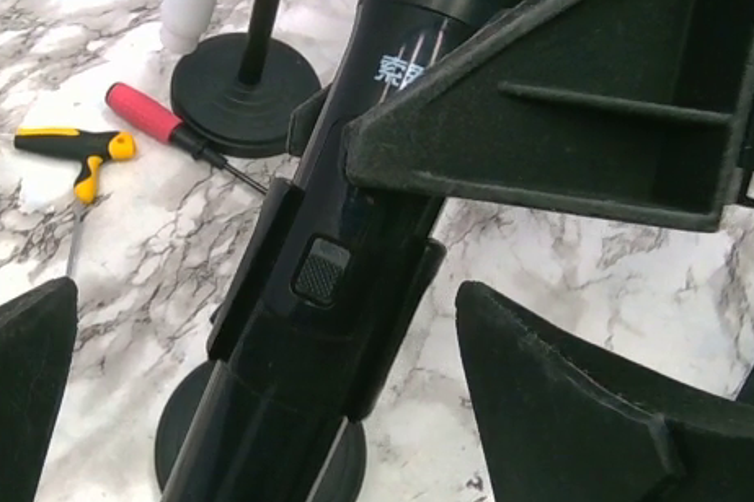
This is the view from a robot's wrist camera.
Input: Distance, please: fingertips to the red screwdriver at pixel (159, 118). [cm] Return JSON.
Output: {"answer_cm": 31.1}
